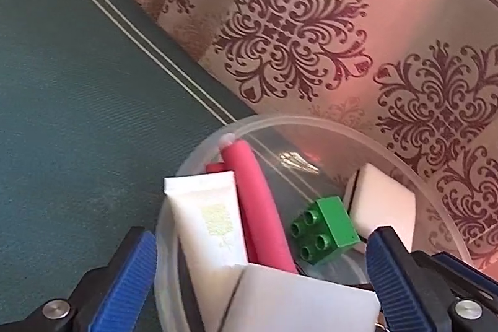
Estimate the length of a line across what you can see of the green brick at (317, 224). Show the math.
True span: about 3.3 cm
Edges: (308, 206), (333, 257)
Span in pixels = sqrt((333 - 308)^2 + (257 - 206)^2) = 57 px
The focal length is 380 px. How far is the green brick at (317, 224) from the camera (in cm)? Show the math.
Distance = focal length * true span / span in pixels = 380 * 3.3 / 57 = 22.0 cm
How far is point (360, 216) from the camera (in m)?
0.230
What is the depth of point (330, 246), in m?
0.204
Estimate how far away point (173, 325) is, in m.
0.133
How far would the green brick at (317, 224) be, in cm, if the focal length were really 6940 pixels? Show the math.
Distance = focal length * true span / span in pixels = 6940 * 3.3 / 57 = 401.8 cm
